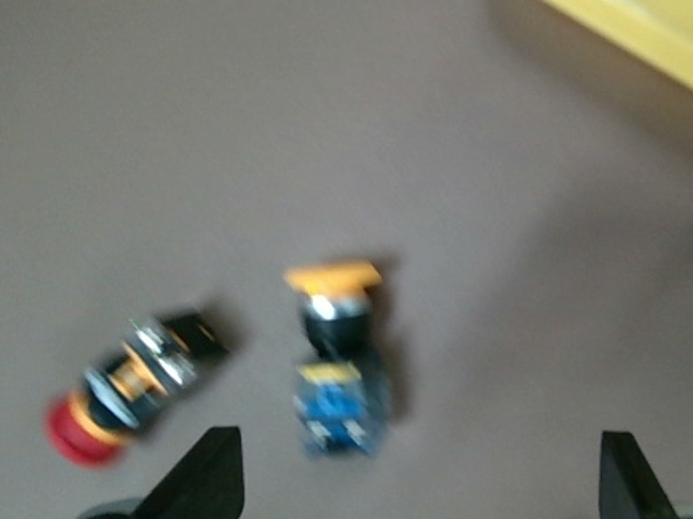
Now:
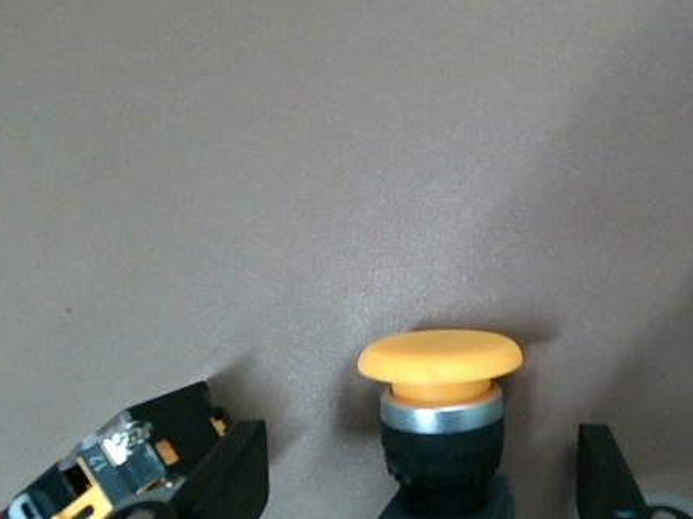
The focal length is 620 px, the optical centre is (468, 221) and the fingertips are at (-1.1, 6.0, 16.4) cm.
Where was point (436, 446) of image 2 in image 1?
[333, 323]
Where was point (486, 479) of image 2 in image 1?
[363, 343]
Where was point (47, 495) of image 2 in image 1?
[103, 365]
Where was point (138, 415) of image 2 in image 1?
[158, 318]
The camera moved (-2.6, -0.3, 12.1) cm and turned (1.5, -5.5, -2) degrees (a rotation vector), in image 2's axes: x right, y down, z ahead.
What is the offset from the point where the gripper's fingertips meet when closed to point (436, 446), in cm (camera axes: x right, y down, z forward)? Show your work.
Match in image 1: (333, 323)
Lens distortion: small
Without the rotation = (333, 323) rotated by (-1.5, 5.5, 2) degrees = (390, 334)
Disparity in y = 334 - 446 = -112 px
Pixels from centre = 334 - 221 = 113 px
Depth = (focal length × move down - pixels from centre × move ahead) / disparity = (620 × (-0.3) - 113 × 12.1) / (-112) = (-186 - 1367.3) / (-112) = -1553.3 / (-112) = 13.9 cm
Right of the camera = (x - centre x) × depth / focal length = (436 - 468) × 13.9 / 620 = -0.7 cm
Down from the camera = (y - centre y) × depth / focal length = (446 - 221) × 13.9 / 620 = 5.0 cm
From the fingertips = (right, down, depth) - fingertips = (-0.7, 5.0, 13.9) - (-1.1, 6.0, 16.4) = (0.4, -1.0, -2.5) cm
Would the fingertips close on that exact spot? maybe
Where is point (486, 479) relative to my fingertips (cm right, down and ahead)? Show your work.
Match in image 1: (363, 343)
Lens distortion: small
Without the rotation = (363, 343) rotated by (-1.5, 5.5, 2) degrees = (419, 356)
Disparity in y = 356 - 479 = -123 px
Pixels from centre = 356 - 221 = 135 px
Depth = (focal length × move down - pixels from centre × move ahead) / disparity = (620 × (-0.3) - 135 × 12.1) / (-123) = (-186 - 1633.5) / (-123) = -1819.5 / (-123) = 14.8 cm
Right of the camera = (x - centre x) × depth / focal length = (486 - 468) × 14.8 / 620 = 0.4 cm
Down from the camera = (y - centre y) × depth / focal length = (479 - 221) × 14.8 / 620 = 6.2 cm
From the fingertips = (right, down, depth) - fingertips = (0.4, 6.2, 14.8) - (-1.1, 6.0, 16.4) = (1.5, 0.2, -1.6) cm
Would the fingertips close on that exact spot? yes
